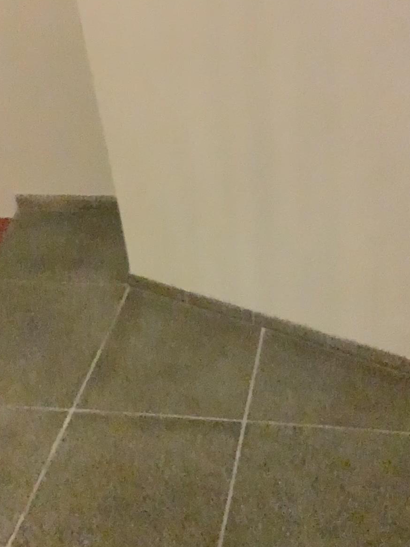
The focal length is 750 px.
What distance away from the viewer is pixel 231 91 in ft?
7.60

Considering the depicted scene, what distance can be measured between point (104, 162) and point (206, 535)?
6.77ft

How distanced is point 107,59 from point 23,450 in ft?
4.30

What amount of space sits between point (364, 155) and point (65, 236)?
1698 millimetres

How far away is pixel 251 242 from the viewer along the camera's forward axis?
2587mm

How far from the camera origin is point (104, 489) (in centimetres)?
218

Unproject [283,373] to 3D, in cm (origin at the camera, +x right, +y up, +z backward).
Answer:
(27, -34, -253)

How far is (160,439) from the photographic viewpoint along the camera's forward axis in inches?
91.6

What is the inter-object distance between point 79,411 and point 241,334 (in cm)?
65

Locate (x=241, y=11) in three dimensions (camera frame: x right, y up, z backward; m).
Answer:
(0.10, 0.74, -2.15)

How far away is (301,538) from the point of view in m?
1.97

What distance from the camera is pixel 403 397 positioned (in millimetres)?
2368

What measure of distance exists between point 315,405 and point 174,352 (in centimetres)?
56

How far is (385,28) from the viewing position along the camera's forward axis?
1941 mm

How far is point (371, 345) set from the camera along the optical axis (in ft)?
8.25

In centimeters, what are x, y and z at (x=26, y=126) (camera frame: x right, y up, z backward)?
(-83, 68, -351)

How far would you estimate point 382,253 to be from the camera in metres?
2.31
